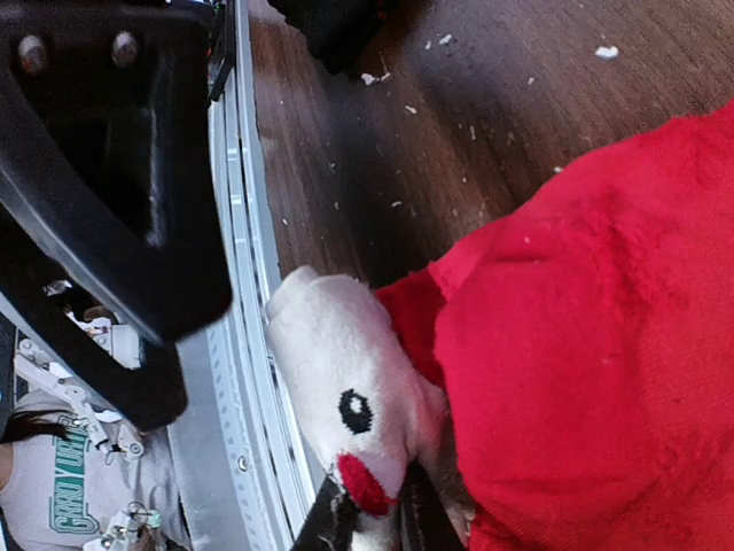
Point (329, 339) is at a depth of 8.1 cm.
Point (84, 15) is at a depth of 5.2 cm.
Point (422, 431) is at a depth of 7.6 cm.
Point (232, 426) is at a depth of 23.3 cm.
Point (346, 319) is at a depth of 8.1 cm.
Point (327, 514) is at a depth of 6.8 cm.
